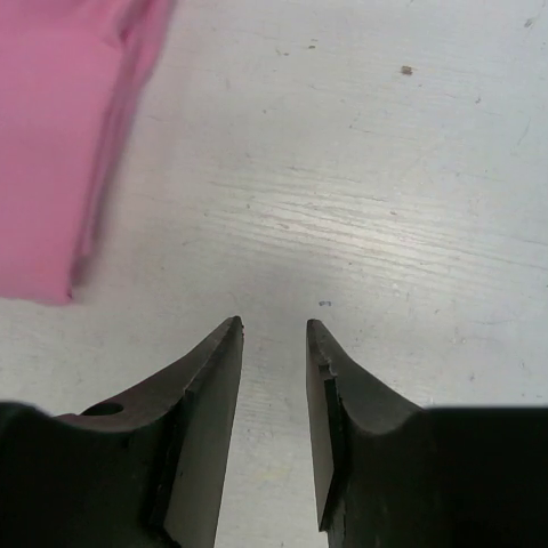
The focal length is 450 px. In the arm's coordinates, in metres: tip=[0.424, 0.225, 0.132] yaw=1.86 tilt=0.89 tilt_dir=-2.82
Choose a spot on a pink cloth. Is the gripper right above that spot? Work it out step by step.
Pink cloth: pixel (33, 80)
Where the gripper would land: (289, 309)
Gap right in the image: about -0.149 m
Gap up in the image: about 0.132 m
Image right, in the arm's axes = (cos(yaw), sin(yaw)) = (cos(1.86), sin(1.86)) = (-0.285, 0.958)
Image up, in the arm's axes = (-sin(yaw), cos(yaw)) = (-0.958, -0.285)
Move = gap right * image right + gap up * image up = -0.149 * (-0.285, 0.958) + 0.132 * (-0.958, -0.285) = (-0.084, -0.180) m
Goal = tip + move = (0.424, 0.225) + (-0.084, -0.180) = (0.340, 0.045) m
Length of the move = sqrt((-0.084)^2 + (-0.180)^2) = 0.199 m
Lined up (within 0.02 m)? 0.199 >= 0.02, so no
